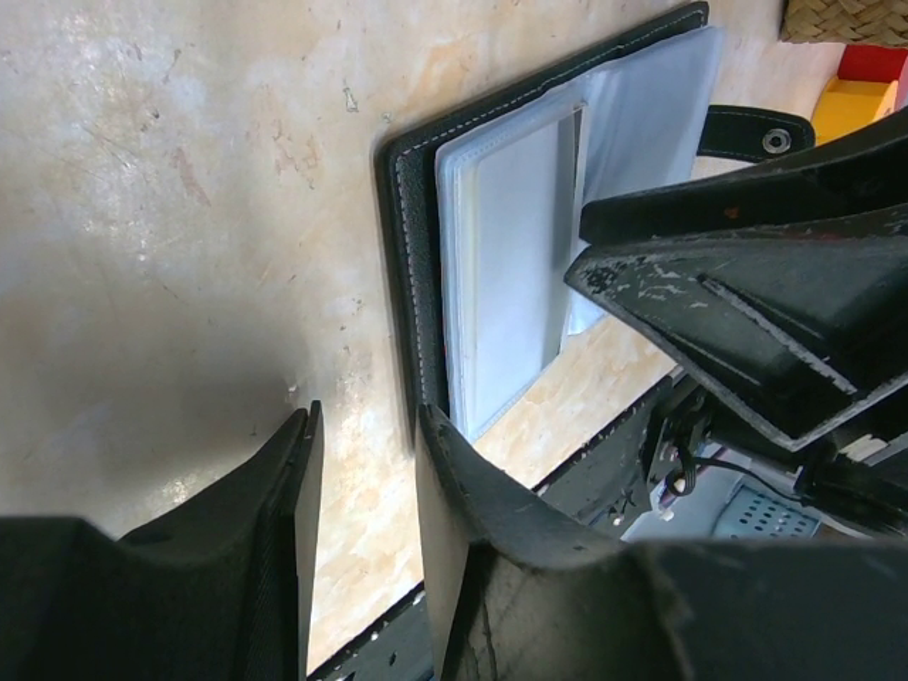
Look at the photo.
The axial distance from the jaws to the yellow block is 10.5 inches.
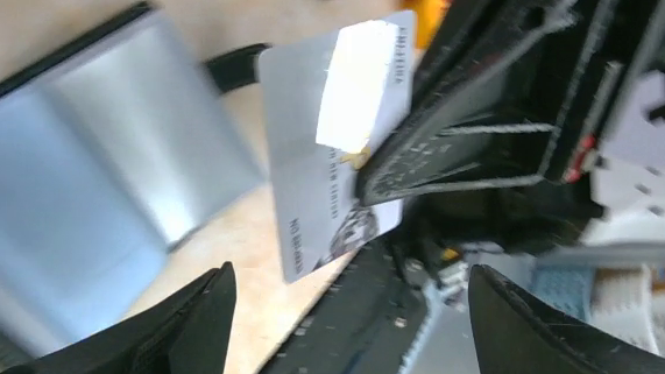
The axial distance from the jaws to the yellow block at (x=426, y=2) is 14.7 inches.
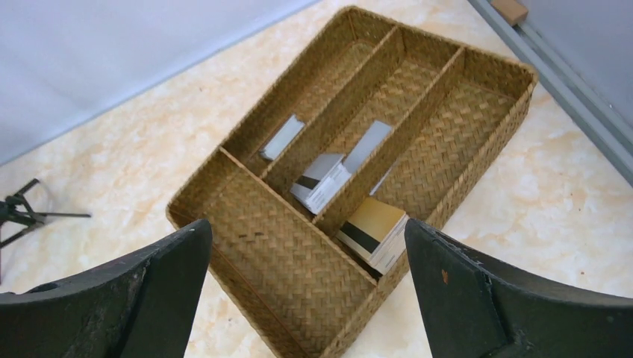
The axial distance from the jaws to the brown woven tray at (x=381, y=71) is 11.2 inches.
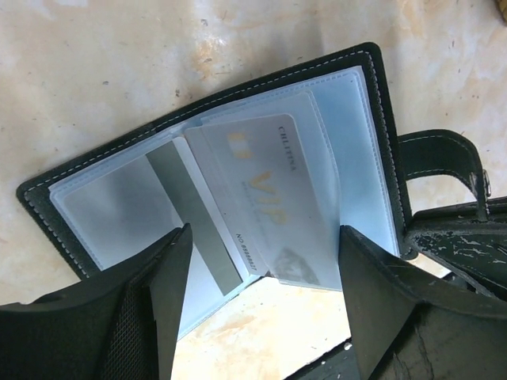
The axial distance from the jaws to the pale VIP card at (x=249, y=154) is 0.7 inches.
